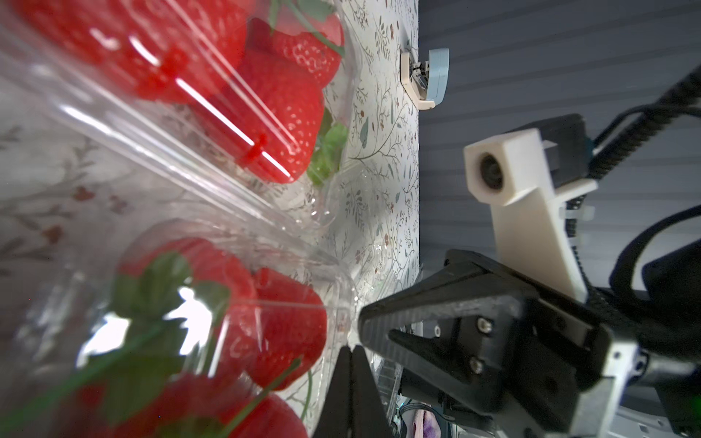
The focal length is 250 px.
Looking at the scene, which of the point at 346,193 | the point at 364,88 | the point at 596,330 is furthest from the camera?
the point at 364,88

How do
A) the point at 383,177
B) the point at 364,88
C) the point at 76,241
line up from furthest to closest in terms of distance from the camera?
the point at 383,177
the point at 364,88
the point at 76,241

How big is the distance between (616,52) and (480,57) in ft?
0.71

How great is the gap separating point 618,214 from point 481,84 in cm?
35.1

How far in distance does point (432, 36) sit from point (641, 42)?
35.3 cm

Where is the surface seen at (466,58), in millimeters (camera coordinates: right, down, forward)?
(251, -323, 528)

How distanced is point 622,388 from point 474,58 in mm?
597

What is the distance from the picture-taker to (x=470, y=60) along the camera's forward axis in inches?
20.71

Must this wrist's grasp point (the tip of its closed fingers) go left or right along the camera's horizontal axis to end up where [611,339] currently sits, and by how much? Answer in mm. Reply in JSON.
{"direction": "right", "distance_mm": 95}

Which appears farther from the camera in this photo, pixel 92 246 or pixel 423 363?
pixel 423 363

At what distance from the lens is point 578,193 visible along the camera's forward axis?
0.11 metres

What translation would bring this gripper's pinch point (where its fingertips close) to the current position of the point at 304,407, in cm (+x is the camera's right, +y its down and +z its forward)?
(-2.9, 6.1, 6.0)

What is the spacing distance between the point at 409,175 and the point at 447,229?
0.23 m

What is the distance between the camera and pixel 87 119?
61mm

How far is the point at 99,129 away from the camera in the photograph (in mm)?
63

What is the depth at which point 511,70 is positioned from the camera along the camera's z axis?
1.635 feet

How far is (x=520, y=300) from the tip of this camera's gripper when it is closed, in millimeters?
78

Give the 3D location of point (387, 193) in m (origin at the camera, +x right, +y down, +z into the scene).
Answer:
(0.048, -0.030, 0.315)

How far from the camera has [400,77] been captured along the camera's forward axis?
1.174 ft

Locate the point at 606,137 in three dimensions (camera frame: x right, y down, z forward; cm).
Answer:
(11.3, -3.4, 10.9)

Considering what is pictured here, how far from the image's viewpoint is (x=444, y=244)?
606 mm

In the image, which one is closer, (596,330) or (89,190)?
(89,190)

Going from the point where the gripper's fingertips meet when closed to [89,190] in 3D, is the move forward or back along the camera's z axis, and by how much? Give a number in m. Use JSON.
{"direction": "back", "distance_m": 0.033}

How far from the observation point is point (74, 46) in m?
0.05

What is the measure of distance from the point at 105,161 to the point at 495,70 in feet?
2.10

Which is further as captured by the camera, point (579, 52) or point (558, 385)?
point (579, 52)

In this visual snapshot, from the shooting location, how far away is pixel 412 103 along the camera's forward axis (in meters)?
0.45
